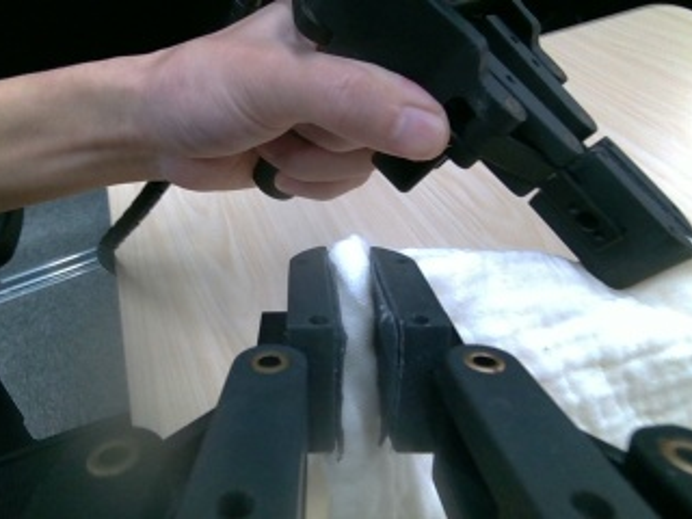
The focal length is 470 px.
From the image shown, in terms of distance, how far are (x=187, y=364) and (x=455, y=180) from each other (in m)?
0.222

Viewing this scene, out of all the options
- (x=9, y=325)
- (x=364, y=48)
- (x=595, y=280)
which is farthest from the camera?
(x=9, y=325)

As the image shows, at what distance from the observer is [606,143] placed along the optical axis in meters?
0.153

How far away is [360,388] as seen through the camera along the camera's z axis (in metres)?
0.088

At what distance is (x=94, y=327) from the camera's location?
1.113 m

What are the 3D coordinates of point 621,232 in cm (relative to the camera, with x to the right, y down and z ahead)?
(8.1, -0.8, 14.5)

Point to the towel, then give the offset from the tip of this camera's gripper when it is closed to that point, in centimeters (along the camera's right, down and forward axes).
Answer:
[595,334], offset (6.8, 1.2, 1.9)

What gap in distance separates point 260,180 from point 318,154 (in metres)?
0.034

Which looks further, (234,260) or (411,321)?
(234,260)

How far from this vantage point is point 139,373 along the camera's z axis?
247 mm

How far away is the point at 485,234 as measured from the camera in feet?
1.006

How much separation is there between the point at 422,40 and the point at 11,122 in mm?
172

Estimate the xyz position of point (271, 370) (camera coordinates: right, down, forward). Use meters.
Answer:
(-0.011, 0.016, 0.069)

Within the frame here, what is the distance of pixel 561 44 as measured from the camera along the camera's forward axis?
19.00 inches

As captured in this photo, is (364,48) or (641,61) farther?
(641,61)

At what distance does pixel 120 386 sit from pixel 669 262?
42.69 inches

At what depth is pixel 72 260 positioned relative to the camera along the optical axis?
49.90 inches

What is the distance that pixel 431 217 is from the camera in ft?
1.053
